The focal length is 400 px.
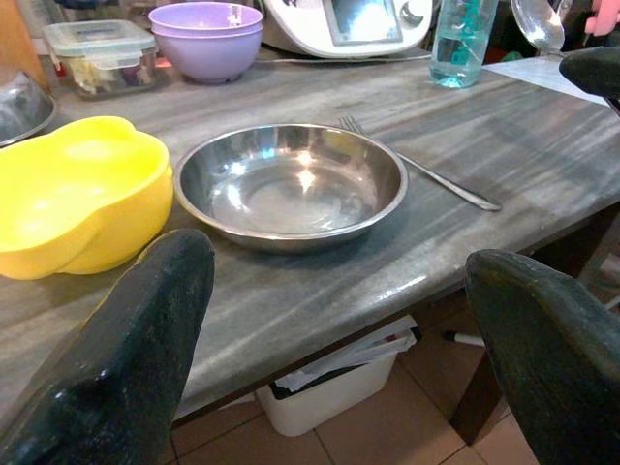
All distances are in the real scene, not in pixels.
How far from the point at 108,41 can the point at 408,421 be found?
88.8 centimetres

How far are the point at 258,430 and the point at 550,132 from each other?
78.5cm

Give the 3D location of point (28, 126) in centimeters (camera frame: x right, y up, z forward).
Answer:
(-24.7, 8.9, 33.7)

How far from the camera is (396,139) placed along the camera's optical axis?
0.393 m

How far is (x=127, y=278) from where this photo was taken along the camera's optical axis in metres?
0.073

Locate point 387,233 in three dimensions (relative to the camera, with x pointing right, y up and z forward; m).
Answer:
(0.050, -0.003, 0.272)

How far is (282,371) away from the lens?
0.209 metres

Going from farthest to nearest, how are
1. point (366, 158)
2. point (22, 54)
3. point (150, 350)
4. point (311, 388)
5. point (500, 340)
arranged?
point (311, 388)
point (22, 54)
point (366, 158)
point (500, 340)
point (150, 350)

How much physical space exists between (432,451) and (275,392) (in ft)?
1.293

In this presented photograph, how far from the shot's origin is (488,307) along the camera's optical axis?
89 mm

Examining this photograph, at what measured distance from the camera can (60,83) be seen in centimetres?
48.2

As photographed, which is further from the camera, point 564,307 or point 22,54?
point 22,54

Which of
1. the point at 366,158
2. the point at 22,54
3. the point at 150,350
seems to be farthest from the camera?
the point at 22,54

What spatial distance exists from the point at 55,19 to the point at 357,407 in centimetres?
91.4

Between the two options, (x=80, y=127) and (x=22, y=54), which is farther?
(x=22, y=54)

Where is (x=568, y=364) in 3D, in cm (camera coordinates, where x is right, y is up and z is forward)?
(4.1, -2.2, 6.3)

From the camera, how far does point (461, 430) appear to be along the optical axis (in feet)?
2.745

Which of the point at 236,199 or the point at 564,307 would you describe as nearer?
the point at 564,307

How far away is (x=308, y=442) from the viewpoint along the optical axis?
2.725 feet

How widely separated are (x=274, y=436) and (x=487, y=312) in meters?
0.868

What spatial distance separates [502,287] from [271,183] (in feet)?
0.779

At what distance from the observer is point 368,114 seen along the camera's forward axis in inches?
17.40

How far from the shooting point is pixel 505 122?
437 mm
